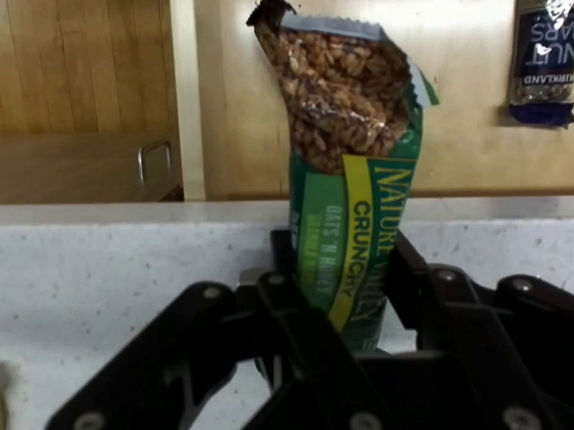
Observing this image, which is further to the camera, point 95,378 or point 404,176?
point 404,176

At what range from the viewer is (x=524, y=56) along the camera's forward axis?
294 mm

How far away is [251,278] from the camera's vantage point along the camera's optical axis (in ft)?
0.451

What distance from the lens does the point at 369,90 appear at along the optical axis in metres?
0.127

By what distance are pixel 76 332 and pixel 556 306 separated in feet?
0.608

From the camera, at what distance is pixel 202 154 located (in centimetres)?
23.7

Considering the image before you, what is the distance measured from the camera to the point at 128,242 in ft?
0.599

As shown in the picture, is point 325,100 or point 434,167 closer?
point 325,100

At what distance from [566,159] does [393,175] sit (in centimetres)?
25.6

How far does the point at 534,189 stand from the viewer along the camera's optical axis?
1.092 ft

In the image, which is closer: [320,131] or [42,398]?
[320,131]

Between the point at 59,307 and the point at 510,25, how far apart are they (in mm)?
323

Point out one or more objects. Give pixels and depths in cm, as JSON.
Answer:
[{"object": "green-wrapped granola bar", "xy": [349, 184], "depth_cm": 13.5}, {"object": "open drawer", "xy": [241, 148], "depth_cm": 32.6}]

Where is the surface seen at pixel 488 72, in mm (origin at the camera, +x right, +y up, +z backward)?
(138, 98, -310)

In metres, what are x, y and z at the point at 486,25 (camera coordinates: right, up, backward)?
(0.133, 0.127, -0.301)

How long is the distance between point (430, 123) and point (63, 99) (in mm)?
950

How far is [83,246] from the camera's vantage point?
183 millimetres

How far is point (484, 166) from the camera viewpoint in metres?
0.328
